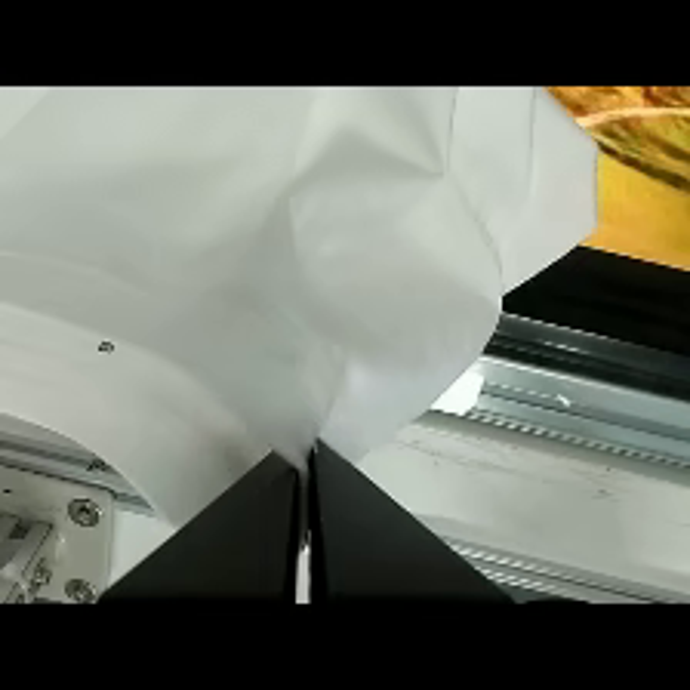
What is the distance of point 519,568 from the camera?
418 mm

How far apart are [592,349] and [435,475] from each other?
4.26 inches

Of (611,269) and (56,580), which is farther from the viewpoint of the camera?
(56,580)

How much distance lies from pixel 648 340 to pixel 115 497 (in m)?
0.310

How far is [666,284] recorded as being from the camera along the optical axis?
12.54 inches

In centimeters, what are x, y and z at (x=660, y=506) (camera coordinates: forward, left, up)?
(38.3, -19.5, -6.7)

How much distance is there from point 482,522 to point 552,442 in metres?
0.065

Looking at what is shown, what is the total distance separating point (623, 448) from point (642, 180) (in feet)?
0.468

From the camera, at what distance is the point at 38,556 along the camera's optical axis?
0.435 meters

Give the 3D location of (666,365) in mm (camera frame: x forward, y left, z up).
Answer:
(340, -176, 8)

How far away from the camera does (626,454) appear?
0.370 meters

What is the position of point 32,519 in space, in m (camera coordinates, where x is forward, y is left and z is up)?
(0.451, 0.171, -0.087)

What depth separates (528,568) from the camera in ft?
1.368

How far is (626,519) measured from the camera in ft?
1.280

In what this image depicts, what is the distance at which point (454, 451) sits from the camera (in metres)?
0.386

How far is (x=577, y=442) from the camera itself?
0.371 meters

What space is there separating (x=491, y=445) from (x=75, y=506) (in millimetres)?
254

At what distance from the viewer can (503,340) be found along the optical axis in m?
0.348

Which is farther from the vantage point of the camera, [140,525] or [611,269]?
[140,525]

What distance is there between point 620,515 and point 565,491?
0.034m
